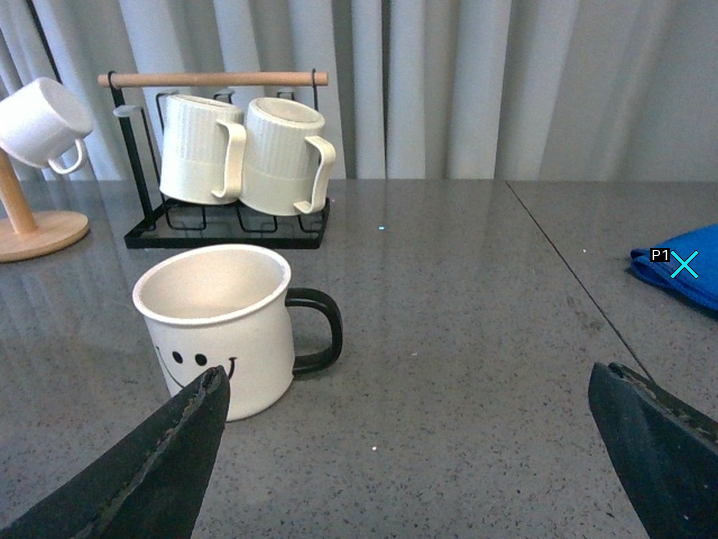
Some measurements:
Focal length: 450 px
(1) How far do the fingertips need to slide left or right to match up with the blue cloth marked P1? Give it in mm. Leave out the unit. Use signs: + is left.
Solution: -300
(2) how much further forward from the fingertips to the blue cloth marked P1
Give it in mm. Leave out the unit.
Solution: 295
